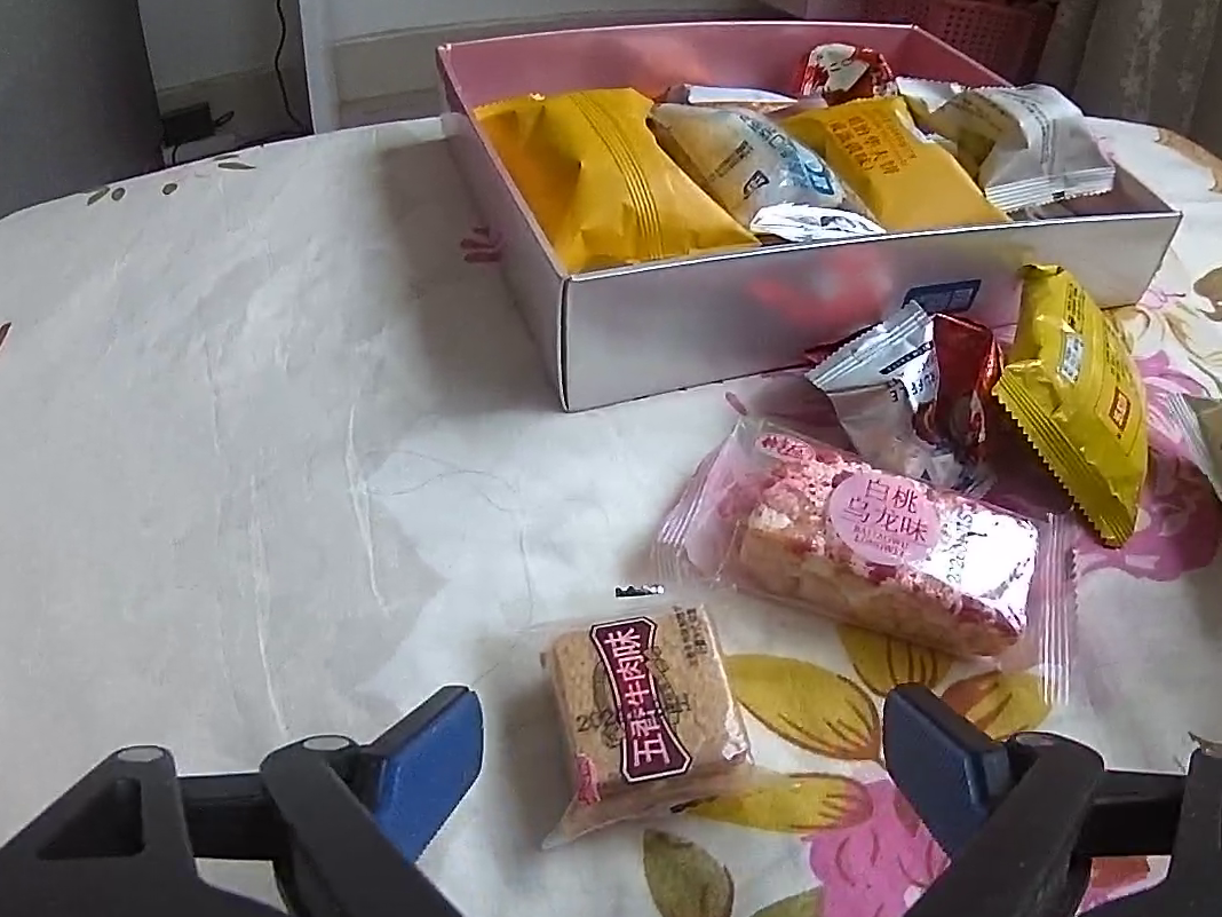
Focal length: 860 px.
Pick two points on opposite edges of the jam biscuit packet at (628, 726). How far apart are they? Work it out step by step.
True span ≈ 4.1 cm
Opposite edges: (599, 620), (653, 817)
Span in pixels = √((653 − 599)² + (817 − 620)²) = 204 px
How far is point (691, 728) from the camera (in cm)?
15.7
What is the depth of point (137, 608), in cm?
18.4
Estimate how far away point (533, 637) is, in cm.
19.4
